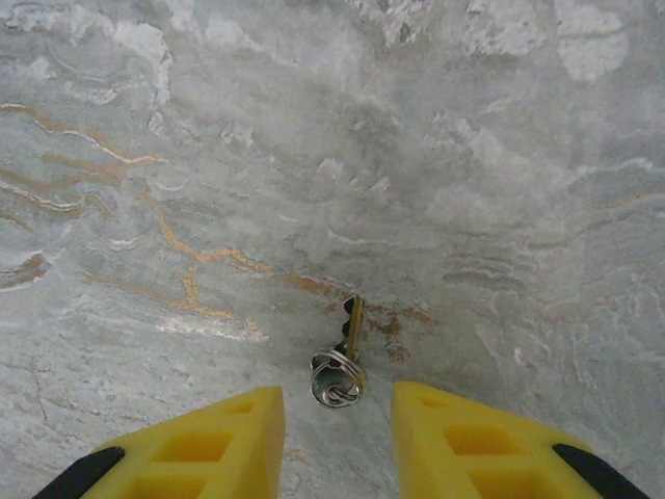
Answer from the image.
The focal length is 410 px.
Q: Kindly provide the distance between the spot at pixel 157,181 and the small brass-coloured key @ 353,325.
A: 0.059 metres
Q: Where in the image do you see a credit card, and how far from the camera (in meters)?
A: I don't see any credit card in this image.
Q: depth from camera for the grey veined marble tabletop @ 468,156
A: 0.084 metres
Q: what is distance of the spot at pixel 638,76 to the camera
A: 0.075 metres
